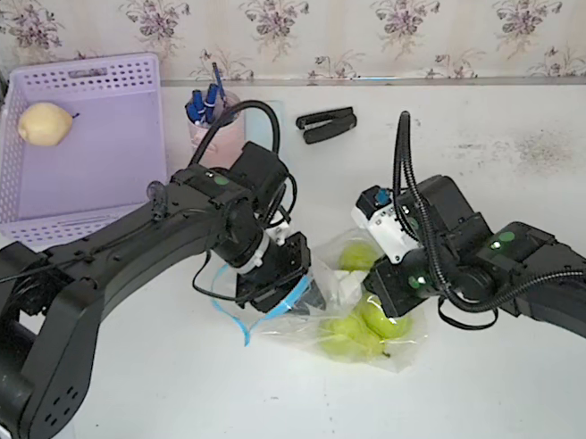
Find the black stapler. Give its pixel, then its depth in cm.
(327, 123), 113.7 cm
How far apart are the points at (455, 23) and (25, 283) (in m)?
0.902
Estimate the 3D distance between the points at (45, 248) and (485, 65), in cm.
96.5
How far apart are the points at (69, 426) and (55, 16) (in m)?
0.818
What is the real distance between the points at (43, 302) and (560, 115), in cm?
99.3
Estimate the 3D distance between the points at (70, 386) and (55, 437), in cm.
4.9
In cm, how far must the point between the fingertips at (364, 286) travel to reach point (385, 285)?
10.9
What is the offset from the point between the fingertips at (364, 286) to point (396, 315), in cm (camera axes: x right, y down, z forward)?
2.3, 0.9, -11.0
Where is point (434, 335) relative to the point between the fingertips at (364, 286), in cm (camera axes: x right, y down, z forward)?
10.4, 8.1, 5.8
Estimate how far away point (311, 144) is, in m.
1.137
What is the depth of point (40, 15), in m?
1.151
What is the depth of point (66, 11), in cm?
114.1
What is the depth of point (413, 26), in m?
1.190
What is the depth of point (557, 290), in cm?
56.0
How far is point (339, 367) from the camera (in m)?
0.869
